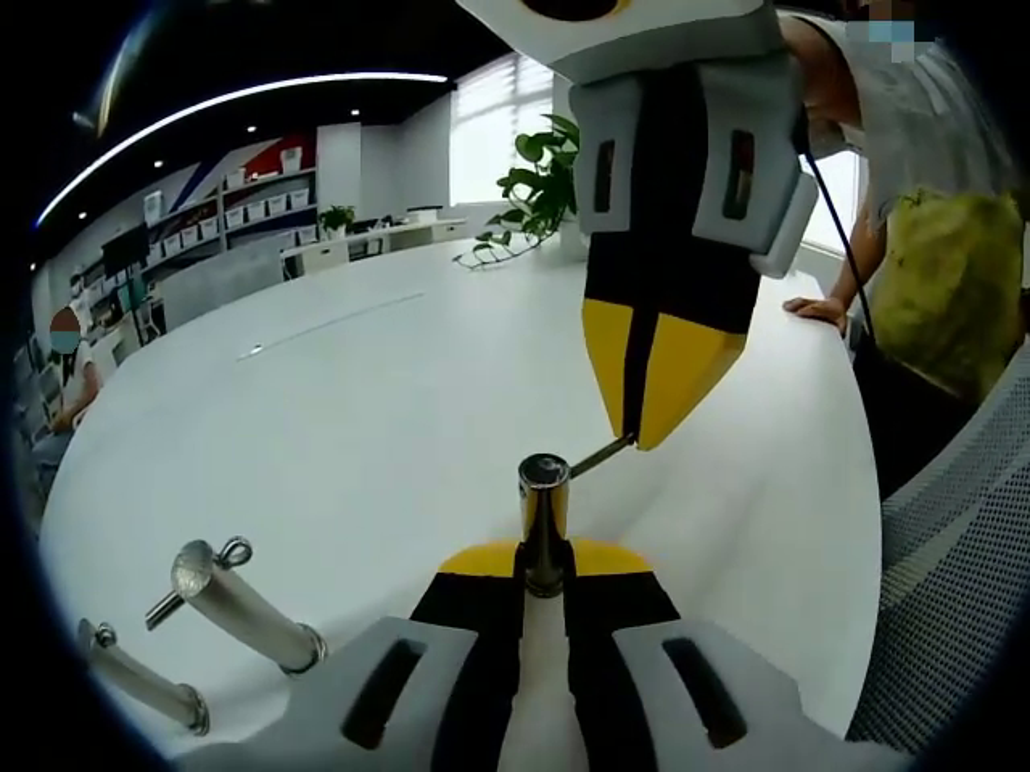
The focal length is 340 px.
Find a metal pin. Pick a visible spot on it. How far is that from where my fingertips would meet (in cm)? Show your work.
Where the fingertips would meet: pixel (547, 551), depth ≈ 11.6 cm
Metal pin: pixel (544, 475), depth ≈ 8.9 cm
Ahead = object depth - fingertip depth = 8.9 - 11.6 = -2.7 cm
Right of the fingertips ≈ -0.2 cm
Down from the fingertips ≈ -3.6 cm
Straight-line distance = √(ahead² + right² + down²) = √((-2.7)² + (-0.2)² + (-3.6)²) = 4.5 cm
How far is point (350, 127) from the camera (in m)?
3.31
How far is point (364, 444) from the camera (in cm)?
18.6
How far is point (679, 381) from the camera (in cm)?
8.7
